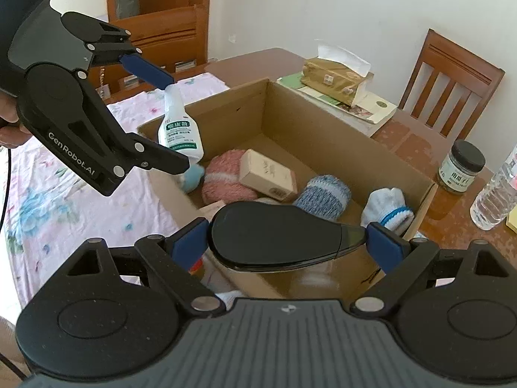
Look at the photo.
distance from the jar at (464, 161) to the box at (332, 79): 11.9 in
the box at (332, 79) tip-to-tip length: 5.5 in
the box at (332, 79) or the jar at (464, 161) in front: The jar
